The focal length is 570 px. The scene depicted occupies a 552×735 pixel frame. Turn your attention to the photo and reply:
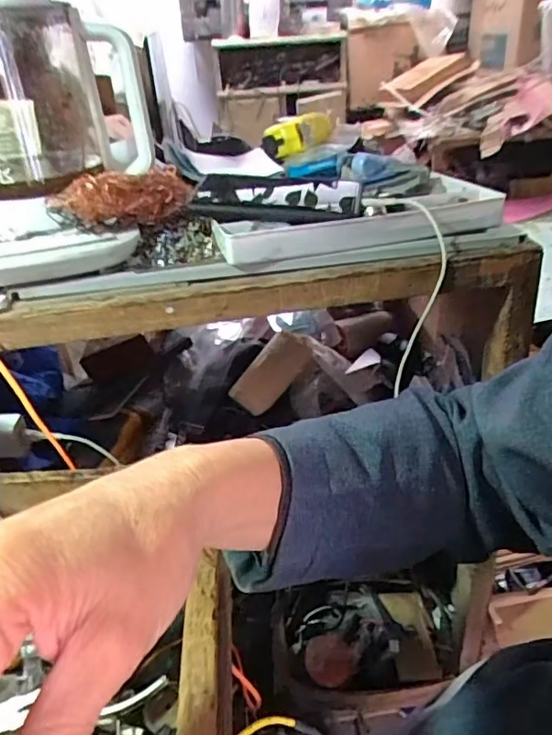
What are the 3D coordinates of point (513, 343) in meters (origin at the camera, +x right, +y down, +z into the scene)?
(0.232, -0.024, 0.556)

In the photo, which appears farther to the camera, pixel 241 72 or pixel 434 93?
pixel 434 93

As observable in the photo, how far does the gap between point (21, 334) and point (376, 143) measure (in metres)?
2.39

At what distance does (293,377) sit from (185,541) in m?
0.62

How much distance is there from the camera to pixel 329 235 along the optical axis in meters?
0.50

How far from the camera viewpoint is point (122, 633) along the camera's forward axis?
0.19m

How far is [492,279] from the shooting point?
516mm

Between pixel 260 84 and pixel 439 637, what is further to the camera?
pixel 260 84

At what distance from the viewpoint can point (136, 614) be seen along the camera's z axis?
19.5 cm

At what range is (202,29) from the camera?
202.4cm

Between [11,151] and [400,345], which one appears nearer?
[11,151]

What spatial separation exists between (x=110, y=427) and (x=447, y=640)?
23.08 inches

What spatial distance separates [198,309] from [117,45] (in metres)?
0.25

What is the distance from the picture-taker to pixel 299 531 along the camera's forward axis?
0.29 metres

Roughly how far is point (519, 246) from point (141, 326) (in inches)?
13.67

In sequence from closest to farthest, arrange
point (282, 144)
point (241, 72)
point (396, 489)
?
point (396, 489) → point (282, 144) → point (241, 72)

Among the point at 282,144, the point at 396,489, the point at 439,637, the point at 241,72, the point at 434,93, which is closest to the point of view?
the point at 396,489

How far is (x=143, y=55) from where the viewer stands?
5.277 feet

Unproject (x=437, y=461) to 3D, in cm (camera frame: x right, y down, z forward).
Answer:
(9.5, 5.5, 33.4)

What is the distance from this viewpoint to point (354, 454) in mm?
309

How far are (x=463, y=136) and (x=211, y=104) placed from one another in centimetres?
99.2

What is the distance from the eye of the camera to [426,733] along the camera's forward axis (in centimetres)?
46.5

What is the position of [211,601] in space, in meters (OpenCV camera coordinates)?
(-0.039, 0.142, 0.346)
